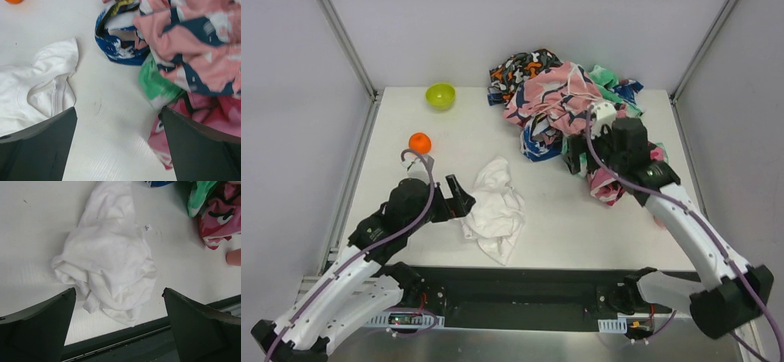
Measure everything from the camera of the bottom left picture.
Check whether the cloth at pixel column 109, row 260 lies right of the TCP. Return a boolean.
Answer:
false
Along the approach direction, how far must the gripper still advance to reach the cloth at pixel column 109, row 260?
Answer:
about 7.7 centimeters
